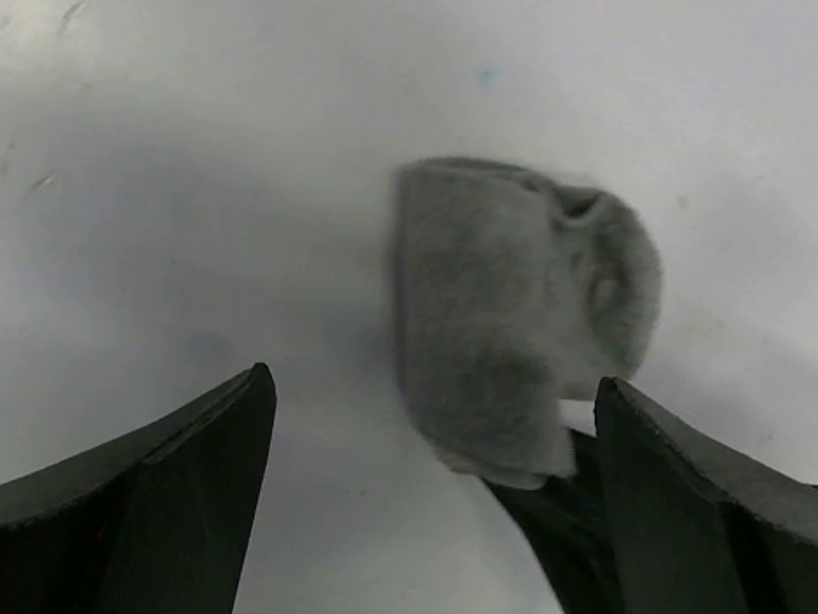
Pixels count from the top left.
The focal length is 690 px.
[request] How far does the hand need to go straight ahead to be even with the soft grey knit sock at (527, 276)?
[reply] Around 4.8 cm to go.
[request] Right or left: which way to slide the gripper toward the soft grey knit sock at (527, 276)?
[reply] Right, that's it.
